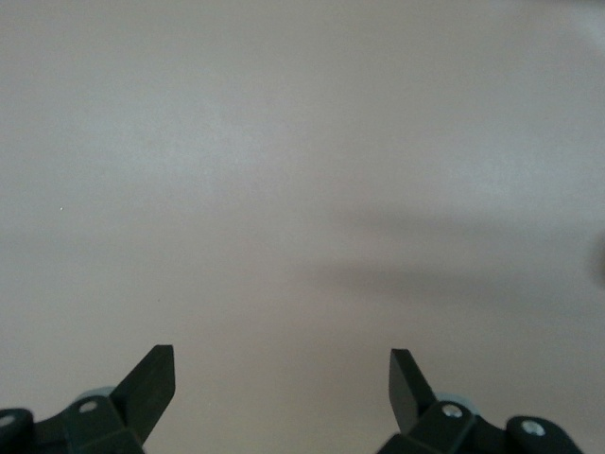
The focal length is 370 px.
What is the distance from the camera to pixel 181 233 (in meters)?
0.575

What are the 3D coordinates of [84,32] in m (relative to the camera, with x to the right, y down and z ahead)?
(-0.329, -0.295, 0.541)

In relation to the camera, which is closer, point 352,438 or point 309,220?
point 309,220

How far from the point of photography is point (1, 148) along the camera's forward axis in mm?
562

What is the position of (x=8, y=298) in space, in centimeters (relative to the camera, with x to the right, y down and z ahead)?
(-48.3, 10.9, 59.0)

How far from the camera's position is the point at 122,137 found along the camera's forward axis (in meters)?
0.558

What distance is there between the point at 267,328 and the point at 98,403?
0.495 meters

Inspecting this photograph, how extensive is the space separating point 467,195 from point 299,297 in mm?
306

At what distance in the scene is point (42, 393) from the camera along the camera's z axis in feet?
1.998

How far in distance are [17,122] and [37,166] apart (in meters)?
0.071

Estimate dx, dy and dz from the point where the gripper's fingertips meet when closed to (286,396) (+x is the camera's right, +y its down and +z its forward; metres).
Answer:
(-0.020, 0.212, 0.441)

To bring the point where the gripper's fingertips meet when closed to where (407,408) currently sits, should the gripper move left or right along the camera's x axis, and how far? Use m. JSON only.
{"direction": "right", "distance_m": 0.045}

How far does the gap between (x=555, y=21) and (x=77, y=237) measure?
794 mm

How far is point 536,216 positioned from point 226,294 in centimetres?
50.2

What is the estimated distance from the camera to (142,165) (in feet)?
1.847

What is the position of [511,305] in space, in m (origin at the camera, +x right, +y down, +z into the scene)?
(0.330, 0.118, 0.582)

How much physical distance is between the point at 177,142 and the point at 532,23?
0.556m

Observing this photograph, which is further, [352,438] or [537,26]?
[352,438]

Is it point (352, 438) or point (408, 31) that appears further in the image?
point (352, 438)

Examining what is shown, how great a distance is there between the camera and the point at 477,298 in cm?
58.1

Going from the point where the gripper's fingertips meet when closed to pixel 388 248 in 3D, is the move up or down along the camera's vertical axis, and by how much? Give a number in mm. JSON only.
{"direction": "up", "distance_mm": 35}

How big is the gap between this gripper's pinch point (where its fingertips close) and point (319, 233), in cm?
41.3

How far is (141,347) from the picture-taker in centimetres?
59.8

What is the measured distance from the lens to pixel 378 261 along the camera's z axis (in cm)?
57.6

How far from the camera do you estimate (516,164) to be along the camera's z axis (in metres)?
0.557
